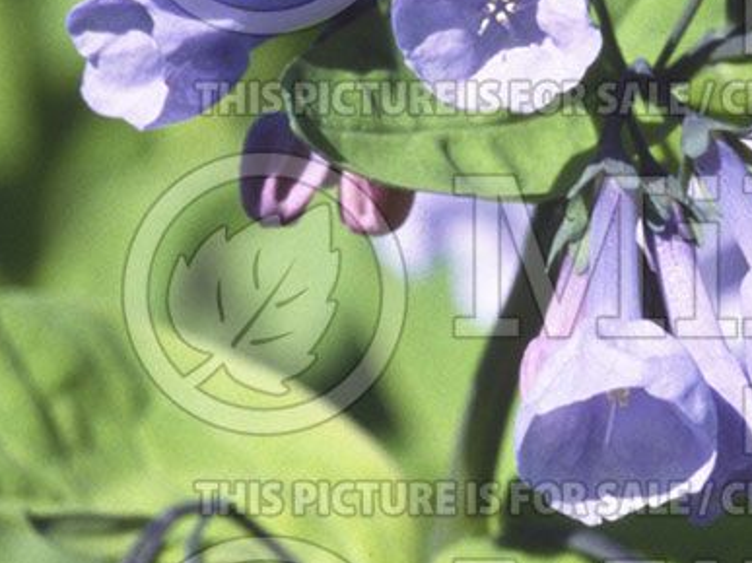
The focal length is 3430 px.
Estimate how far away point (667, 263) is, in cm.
23.5
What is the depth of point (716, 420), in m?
0.227
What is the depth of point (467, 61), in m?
0.225
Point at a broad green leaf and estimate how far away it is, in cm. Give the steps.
Pixel: (420, 129)
Endpoints: (284, 78), (572, 169)
Size in pixels = √((572 - 284)² + (169 - 78)²) = 302 px
True size ≈ 2.1 cm
Depth = focal length × true size / size in pixels = 3430 × 2.1 / 302 = 23.9 cm
